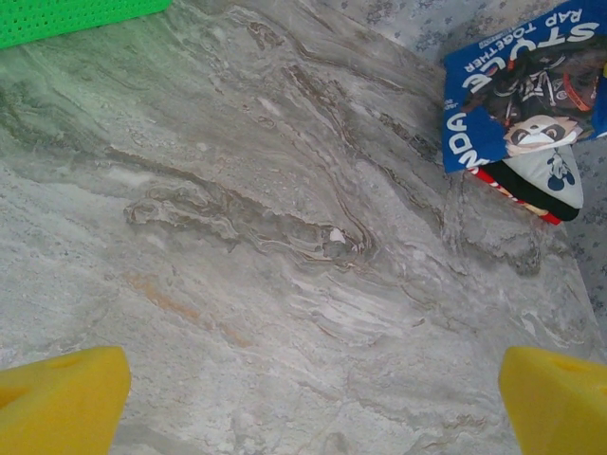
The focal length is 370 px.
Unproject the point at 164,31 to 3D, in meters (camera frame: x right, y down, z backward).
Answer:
(-0.162, -0.221, -0.415)

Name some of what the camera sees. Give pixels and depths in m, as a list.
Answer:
- red t-shirt [512,192]: 0.646 m

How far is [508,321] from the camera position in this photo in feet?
1.79

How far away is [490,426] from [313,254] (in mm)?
309

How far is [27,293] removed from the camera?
0.27m

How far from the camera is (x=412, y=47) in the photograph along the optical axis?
686 mm

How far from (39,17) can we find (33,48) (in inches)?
1.75

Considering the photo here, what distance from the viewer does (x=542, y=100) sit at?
0.46m

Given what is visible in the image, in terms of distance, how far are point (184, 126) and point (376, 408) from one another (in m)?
0.35

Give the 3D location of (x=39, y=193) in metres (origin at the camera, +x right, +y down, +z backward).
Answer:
(-0.214, -0.027, -0.293)

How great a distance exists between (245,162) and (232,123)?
0.05 meters

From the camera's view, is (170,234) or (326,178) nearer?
(170,234)

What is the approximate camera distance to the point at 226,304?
339mm

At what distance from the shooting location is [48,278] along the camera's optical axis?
0.28 metres

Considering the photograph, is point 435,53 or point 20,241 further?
point 435,53

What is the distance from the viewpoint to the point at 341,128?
51.1 centimetres

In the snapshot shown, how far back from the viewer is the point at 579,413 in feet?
0.22

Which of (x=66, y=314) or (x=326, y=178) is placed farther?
(x=326, y=178)
